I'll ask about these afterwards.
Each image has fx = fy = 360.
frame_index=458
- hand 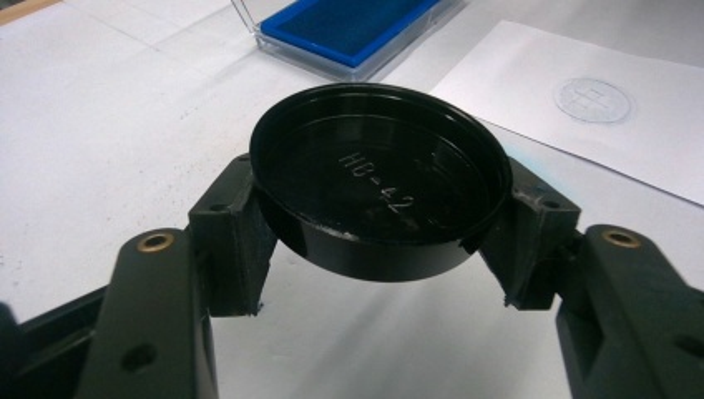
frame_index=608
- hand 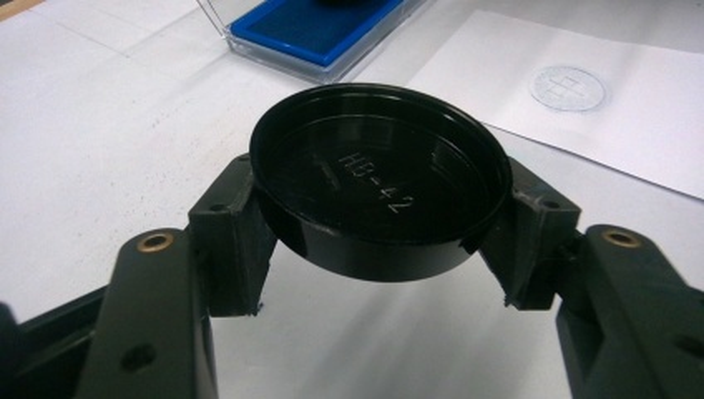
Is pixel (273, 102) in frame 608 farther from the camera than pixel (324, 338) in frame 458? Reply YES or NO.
YES.
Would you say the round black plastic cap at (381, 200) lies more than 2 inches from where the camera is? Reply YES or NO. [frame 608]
YES.
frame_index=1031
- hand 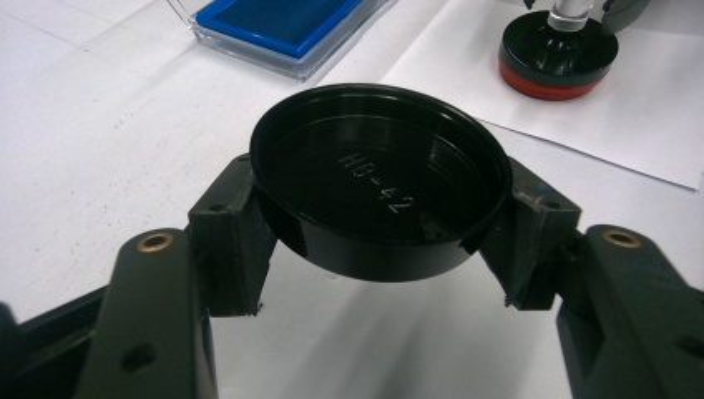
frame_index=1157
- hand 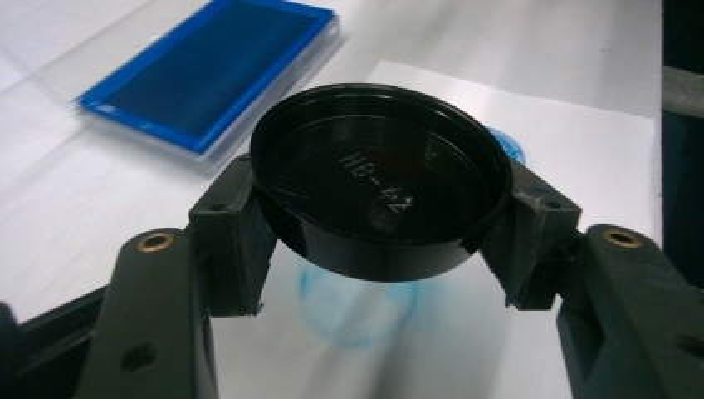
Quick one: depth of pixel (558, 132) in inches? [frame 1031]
Approx. 6.5 inches.
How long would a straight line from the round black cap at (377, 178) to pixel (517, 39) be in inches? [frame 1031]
Approx. 5.5 inches.
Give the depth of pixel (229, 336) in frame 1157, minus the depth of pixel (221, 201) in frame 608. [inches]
2.0 inches.
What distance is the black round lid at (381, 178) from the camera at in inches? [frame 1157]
Approx. 3.2 inches.
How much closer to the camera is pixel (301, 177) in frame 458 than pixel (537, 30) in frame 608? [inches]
5.2 inches.
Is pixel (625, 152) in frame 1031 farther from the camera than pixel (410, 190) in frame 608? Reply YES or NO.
YES.
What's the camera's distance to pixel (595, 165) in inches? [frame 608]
Approx. 6.5 inches.
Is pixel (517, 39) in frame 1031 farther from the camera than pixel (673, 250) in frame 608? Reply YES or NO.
YES.
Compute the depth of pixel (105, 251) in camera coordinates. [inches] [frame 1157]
Approx. 5.9 inches.
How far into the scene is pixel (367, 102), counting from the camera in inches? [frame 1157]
Approx. 3.5 inches.
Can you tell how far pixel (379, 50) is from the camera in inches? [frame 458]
Approx. 8.7 inches.
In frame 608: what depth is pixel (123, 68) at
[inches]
Approx. 9.7 inches.
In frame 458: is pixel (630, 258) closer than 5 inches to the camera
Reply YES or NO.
YES.
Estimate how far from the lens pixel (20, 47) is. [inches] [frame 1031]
Approx. 9.7 inches.
